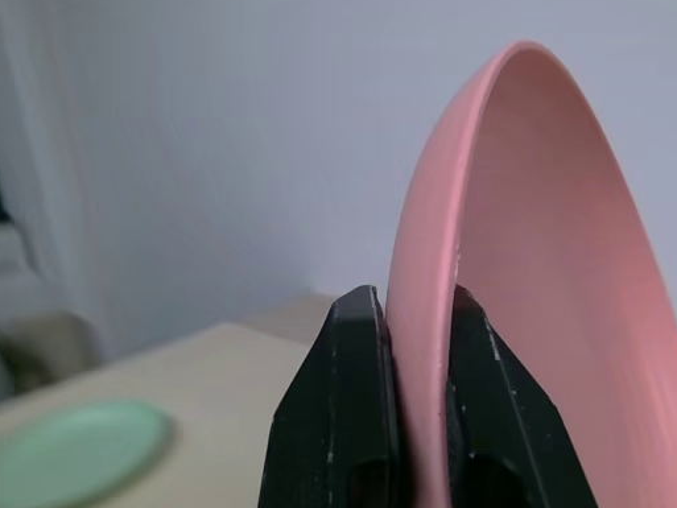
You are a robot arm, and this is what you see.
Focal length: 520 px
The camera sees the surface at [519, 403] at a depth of six centimetres.
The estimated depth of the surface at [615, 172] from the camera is eighteen centimetres.
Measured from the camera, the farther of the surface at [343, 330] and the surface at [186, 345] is the surface at [186, 345].
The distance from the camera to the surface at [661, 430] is nineteen centimetres.
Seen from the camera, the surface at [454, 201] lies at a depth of seven centimetres.
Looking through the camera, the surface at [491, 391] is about six centimetres away.
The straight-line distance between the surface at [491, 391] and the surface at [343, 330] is two centimetres.
